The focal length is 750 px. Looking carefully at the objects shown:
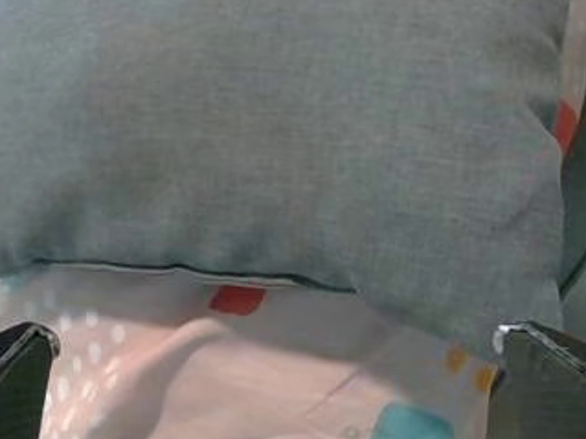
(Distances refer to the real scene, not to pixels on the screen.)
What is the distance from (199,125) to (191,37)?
0.04 metres

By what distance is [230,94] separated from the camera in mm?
351

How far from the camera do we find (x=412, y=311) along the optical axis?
299 mm

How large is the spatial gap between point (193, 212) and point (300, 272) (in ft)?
0.20

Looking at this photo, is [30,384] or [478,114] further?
[478,114]

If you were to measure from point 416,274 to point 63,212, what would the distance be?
0.19 m

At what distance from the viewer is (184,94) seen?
358 millimetres

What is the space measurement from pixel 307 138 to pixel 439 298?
0.296ft

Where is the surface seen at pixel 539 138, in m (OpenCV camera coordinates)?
(0.099, -0.033, 0.312)

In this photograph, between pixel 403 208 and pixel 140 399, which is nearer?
pixel 403 208

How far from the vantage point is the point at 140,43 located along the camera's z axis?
0.37m

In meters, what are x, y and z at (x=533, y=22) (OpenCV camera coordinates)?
(0.101, -0.083, 0.330)

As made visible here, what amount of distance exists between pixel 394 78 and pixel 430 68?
1.5 cm

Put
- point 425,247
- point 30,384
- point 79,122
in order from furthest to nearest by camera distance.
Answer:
1. point 79,122
2. point 425,247
3. point 30,384

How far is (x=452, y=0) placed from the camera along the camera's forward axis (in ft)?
1.09

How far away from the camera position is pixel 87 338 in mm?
452

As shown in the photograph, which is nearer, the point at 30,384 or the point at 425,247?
the point at 30,384

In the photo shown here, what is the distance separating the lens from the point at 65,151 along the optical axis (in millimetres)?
382

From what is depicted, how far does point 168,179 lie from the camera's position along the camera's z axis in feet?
1.17

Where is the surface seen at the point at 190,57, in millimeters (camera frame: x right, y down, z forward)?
(-50, -78, 360)

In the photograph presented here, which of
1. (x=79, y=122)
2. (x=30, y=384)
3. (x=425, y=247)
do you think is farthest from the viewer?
(x=79, y=122)

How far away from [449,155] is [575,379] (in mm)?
219

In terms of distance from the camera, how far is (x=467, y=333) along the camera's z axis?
29.2 centimetres
